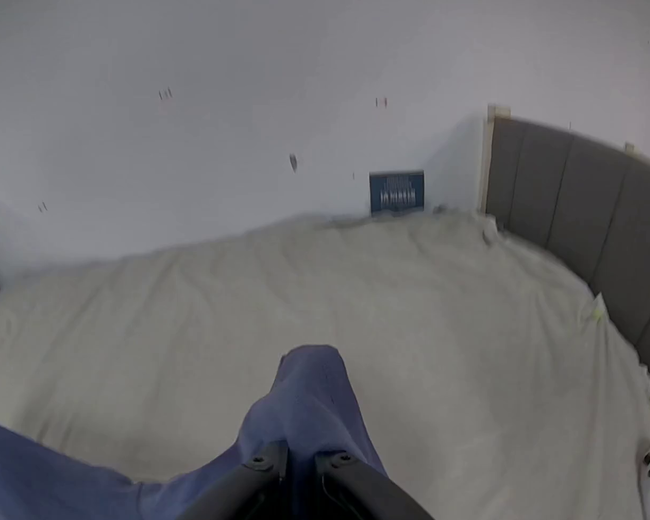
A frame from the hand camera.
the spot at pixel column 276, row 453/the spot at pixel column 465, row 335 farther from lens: The spot at pixel column 465, row 335.
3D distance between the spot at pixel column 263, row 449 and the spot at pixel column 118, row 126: 1035mm.
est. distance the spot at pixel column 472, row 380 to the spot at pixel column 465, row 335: 86mm.
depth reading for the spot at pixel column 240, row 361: 419mm.
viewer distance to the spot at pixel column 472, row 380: 344mm.
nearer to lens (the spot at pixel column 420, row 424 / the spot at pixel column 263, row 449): The spot at pixel column 263, row 449.
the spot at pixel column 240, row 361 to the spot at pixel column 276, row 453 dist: 364mm.
